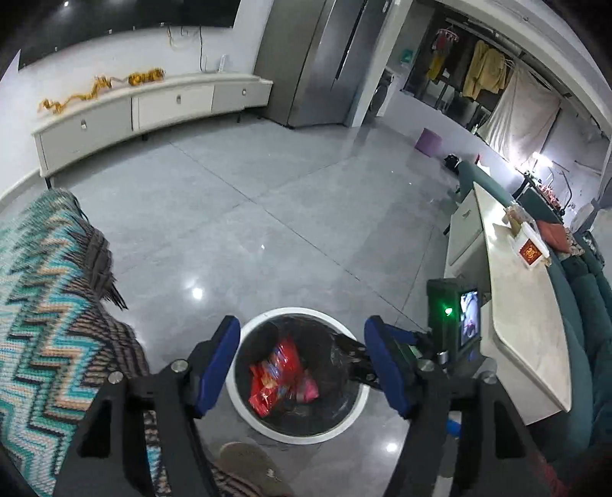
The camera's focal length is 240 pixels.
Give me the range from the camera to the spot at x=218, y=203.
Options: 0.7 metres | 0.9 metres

0.9 metres

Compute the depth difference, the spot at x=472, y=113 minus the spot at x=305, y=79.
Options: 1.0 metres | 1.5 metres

1.0 metres

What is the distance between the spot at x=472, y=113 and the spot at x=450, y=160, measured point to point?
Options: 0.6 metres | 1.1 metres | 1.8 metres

1.1 metres

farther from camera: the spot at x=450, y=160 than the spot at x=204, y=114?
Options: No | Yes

Yes

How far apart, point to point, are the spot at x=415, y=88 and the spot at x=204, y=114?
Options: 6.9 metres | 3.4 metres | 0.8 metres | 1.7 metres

3.4 metres

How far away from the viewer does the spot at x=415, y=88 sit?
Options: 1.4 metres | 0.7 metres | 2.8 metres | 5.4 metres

2.8 metres

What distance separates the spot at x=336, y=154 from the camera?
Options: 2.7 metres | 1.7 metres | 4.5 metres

1.7 metres

